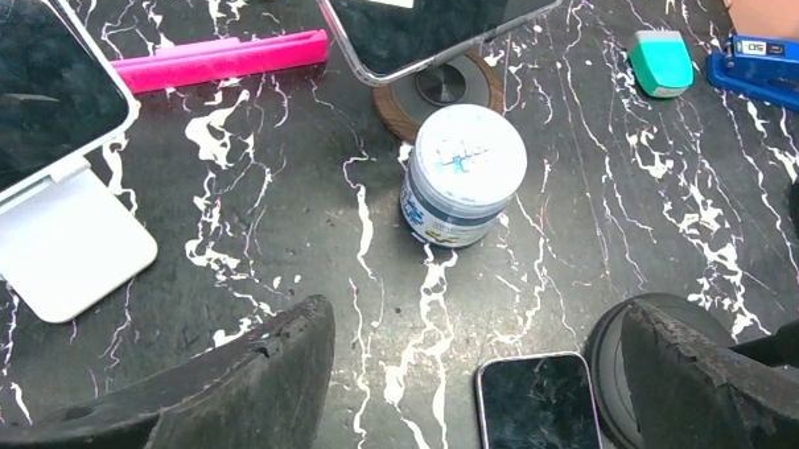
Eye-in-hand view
The stand at (x=458, y=82) is fixed in place; which horizontal direction should the gripped phone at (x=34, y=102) be shifted to reach it?
right

The gripped phone is fixed. To meet it, should the stand at (x=458, y=82) go farther from the camera or closer to the camera? Reply with one of those two words.
closer

